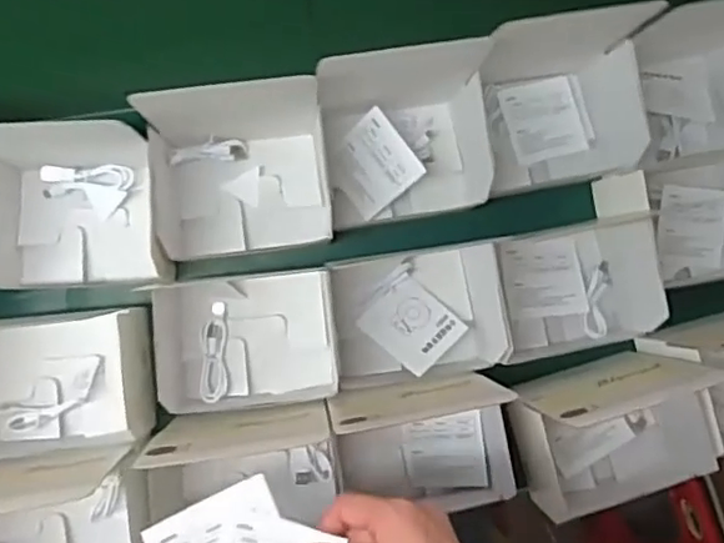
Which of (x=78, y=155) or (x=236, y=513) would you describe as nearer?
(x=236, y=513)

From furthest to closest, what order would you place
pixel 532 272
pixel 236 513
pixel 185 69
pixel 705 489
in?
1. pixel 705 489
2. pixel 532 272
3. pixel 185 69
4. pixel 236 513

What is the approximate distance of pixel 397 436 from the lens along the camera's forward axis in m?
0.726

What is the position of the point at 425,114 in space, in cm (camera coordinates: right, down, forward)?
(6.6, -16.3, 74.6)

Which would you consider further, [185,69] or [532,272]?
[532,272]

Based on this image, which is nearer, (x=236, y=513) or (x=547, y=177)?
(x=236, y=513)

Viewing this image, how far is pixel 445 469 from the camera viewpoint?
71.9cm

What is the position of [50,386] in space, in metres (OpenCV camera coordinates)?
(-0.289, 0.106, 0.696)

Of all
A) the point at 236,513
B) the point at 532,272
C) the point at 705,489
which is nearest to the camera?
the point at 236,513

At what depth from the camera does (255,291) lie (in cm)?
71.9

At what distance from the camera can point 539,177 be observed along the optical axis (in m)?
0.740

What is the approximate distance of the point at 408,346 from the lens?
694 millimetres

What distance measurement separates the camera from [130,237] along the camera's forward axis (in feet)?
2.313

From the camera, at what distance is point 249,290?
0.718m

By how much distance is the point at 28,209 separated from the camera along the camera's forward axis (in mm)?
702

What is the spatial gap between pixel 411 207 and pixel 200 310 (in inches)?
9.01

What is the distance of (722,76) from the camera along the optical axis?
2.387 ft

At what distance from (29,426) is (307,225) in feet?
1.020

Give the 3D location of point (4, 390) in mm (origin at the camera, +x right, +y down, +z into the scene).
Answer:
(-331, 109, 695)

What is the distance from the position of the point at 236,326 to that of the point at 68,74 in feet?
0.892

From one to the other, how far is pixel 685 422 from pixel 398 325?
29.9cm

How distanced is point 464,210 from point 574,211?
0.123 m

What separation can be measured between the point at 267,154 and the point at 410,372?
0.828ft
